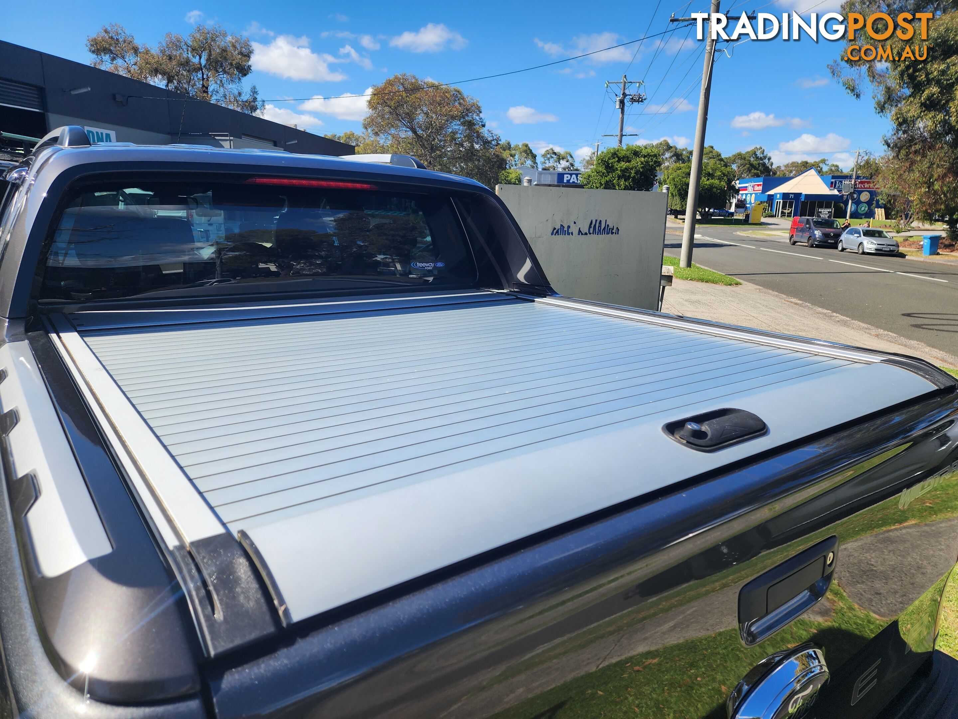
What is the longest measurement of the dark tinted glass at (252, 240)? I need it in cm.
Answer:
I'd put the dark tinted glass at (252, 240) at 114.7 cm.
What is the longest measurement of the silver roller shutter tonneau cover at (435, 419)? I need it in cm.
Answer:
I'd put the silver roller shutter tonneau cover at (435, 419) at 159.0 cm.
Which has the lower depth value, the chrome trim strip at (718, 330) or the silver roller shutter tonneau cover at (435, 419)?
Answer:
The silver roller shutter tonneau cover.
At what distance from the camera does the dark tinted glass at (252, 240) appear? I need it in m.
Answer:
The depth is 2.290 m.
